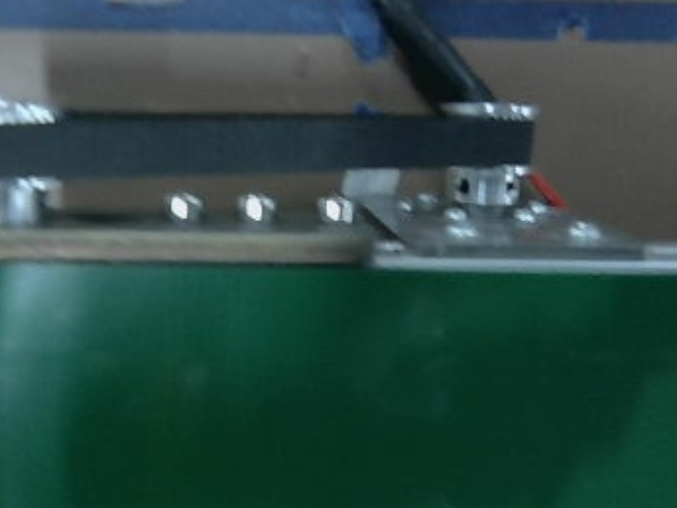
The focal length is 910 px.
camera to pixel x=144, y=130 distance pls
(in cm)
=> 16.6 cm
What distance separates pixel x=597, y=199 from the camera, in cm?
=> 25.0 cm
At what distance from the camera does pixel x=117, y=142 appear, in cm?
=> 16.4 cm
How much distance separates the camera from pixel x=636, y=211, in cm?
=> 25.3 cm
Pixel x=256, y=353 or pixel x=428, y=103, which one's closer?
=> pixel x=256, y=353
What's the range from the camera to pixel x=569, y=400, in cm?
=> 18.0 cm
